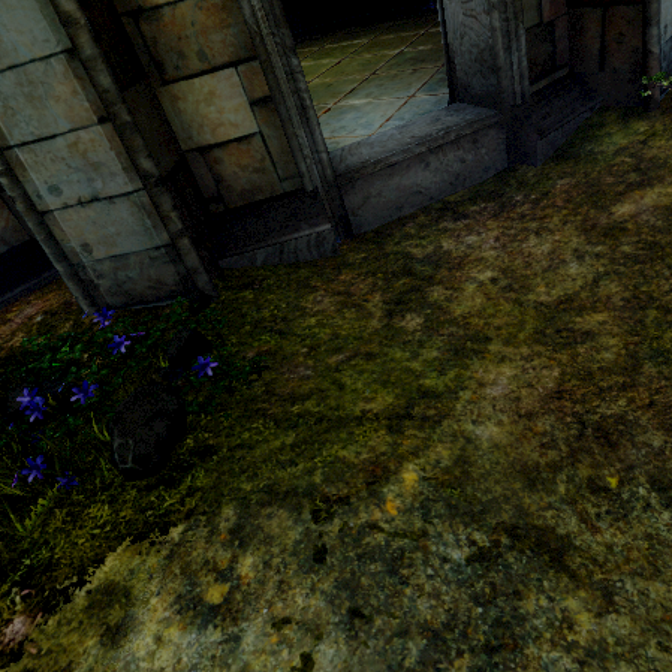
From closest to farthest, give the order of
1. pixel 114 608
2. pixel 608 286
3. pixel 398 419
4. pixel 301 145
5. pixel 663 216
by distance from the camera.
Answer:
pixel 114 608, pixel 398 419, pixel 608 286, pixel 663 216, pixel 301 145

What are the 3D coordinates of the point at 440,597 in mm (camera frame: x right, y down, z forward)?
(366, 886, 1665)

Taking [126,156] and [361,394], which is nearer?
[361,394]

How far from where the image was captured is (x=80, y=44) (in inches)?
101

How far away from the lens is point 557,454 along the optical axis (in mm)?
2007

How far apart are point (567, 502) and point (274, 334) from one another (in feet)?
6.12

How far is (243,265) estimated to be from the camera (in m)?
3.89

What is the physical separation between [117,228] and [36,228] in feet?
1.68

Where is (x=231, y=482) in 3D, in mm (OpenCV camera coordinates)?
(-446, 636, 2210)

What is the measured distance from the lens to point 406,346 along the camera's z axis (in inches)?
108

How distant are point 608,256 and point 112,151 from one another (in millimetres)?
3105

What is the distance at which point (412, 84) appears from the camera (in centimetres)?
601

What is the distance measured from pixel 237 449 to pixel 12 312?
9.34 ft

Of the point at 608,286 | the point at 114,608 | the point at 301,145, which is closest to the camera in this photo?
the point at 114,608

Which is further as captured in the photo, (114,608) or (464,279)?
(464,279)

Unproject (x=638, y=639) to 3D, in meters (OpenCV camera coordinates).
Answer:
(0.95, 0.94, 1.47)

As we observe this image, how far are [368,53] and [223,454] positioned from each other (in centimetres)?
786

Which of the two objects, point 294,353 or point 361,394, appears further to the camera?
point 294,353

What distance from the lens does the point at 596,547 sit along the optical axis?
1.70m

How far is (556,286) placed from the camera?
2.84m

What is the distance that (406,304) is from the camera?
10.2 ft

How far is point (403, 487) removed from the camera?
2026 millimetres

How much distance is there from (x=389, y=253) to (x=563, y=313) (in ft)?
4.88
